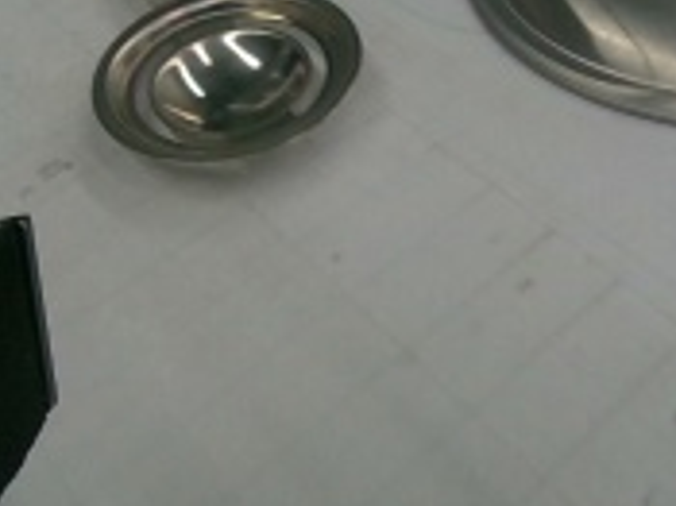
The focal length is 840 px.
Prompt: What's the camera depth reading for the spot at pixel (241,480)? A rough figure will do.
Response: It's about 7 inches away.

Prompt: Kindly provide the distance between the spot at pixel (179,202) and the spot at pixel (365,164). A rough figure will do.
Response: Straight line: 2 inches.

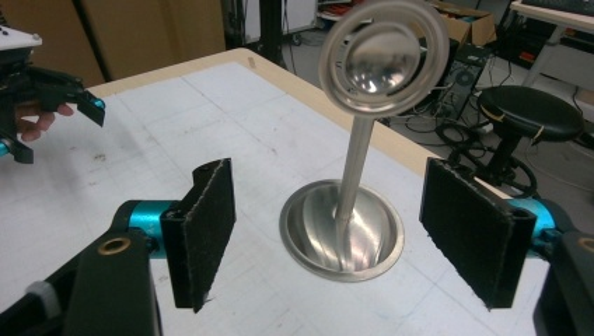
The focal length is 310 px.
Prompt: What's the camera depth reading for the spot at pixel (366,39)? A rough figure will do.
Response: It's about 8 inches away.

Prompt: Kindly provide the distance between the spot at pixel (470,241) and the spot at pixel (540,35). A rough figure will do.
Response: Straight line: 116 inches.

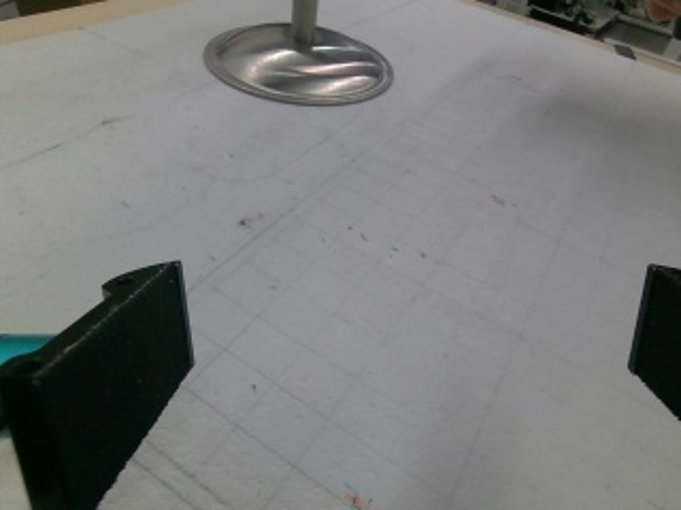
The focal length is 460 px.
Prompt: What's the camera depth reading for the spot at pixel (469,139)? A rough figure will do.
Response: It's about 13 inches away.

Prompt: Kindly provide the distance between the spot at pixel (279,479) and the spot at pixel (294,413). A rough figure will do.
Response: Straight line: 1 inch.

